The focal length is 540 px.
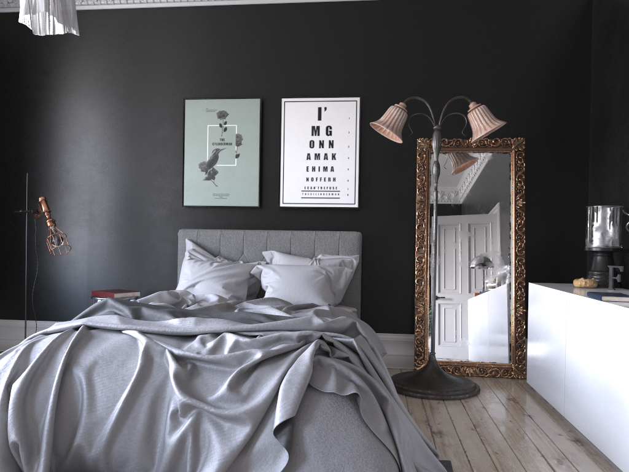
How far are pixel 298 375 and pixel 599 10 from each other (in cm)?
441

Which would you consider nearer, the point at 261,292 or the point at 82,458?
the point at 82,458

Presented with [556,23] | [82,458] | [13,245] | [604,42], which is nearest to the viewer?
[82,458]

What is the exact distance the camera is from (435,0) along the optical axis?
16.9 feet

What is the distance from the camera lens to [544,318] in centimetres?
412

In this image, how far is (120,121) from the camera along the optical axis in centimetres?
553

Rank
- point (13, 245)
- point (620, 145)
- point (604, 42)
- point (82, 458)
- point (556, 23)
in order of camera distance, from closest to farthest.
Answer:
1. point (82, 458)
2. point (620, 145)
3. point (604, 42)
4. point (556, 23)
5. point (13, 245)

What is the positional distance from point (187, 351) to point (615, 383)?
2.24m

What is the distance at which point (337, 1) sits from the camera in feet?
17.3

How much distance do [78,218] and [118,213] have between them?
43cm

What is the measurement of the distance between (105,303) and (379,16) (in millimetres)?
3681

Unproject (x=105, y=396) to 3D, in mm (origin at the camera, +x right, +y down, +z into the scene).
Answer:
(-998, 716, 2606)

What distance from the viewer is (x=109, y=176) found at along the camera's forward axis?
18.2 feet

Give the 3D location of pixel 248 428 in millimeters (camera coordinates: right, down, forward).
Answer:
(-295, 811, 2431)

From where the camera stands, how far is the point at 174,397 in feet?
8.50

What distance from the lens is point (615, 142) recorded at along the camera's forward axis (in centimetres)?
447

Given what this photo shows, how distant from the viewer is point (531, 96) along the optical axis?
507 centimetres

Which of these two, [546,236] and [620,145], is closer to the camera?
[620,145]

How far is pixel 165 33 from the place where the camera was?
5470 mm

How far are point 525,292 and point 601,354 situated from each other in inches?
80.5

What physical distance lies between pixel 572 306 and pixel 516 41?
2783 millimetres

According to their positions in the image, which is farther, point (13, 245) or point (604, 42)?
point (13, 245)

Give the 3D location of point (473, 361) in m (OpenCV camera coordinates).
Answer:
(1.45, 1.04, 4.95)
